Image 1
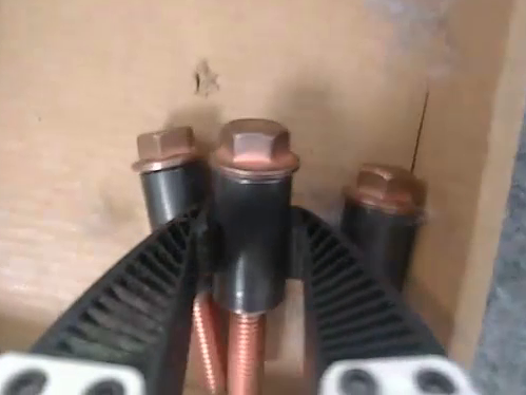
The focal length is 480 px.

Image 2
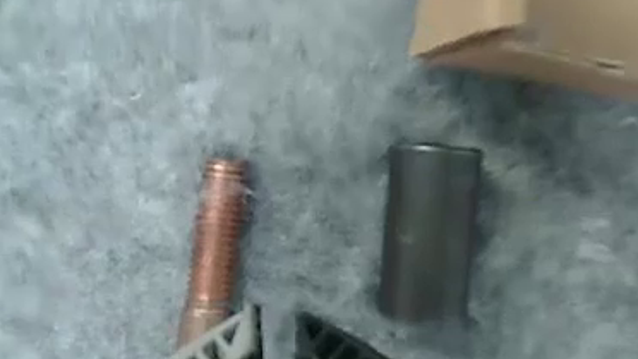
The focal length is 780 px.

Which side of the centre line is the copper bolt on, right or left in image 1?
Right.
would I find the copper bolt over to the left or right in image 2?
Left.
